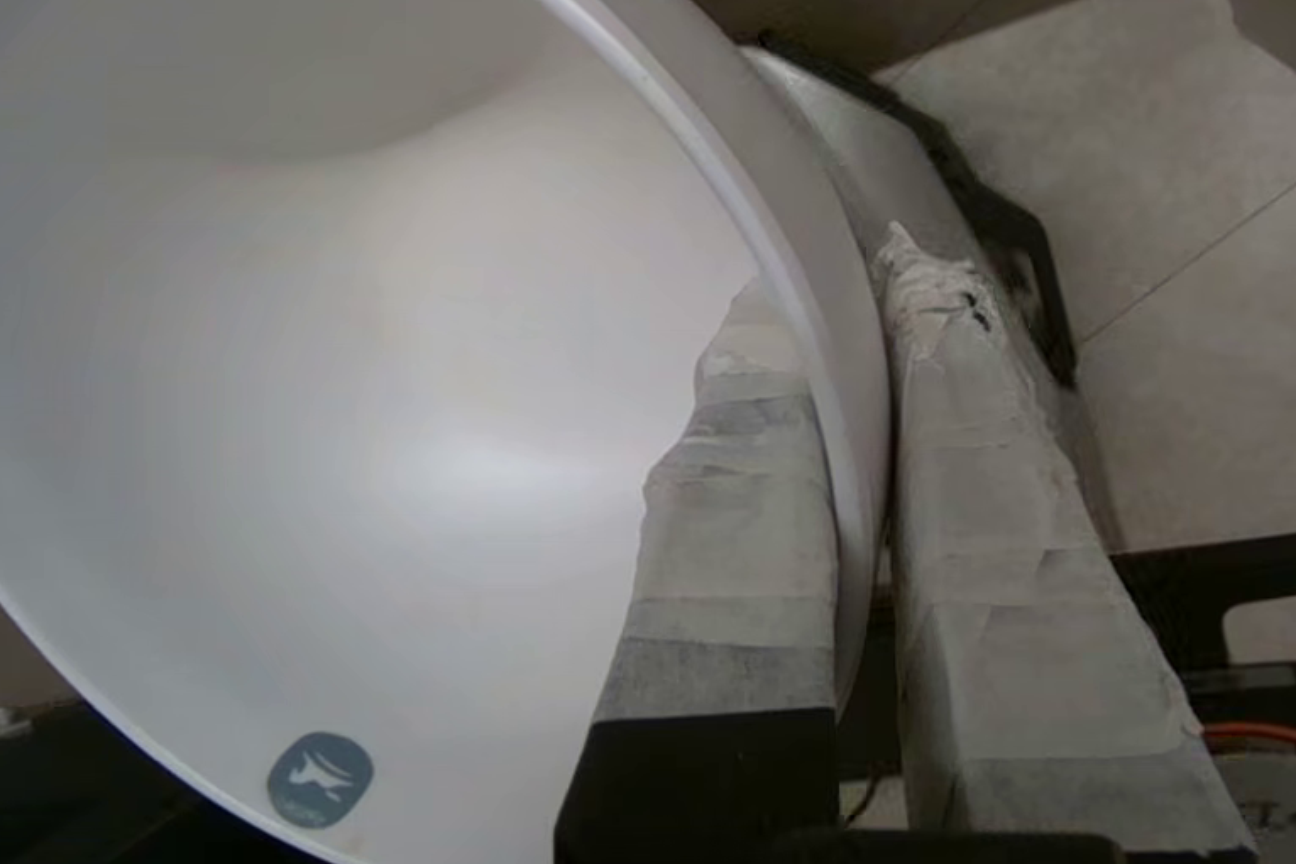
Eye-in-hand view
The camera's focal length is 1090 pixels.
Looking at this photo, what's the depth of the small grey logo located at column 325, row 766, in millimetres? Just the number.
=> 144
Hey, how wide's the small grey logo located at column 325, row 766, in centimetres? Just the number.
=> 1.2
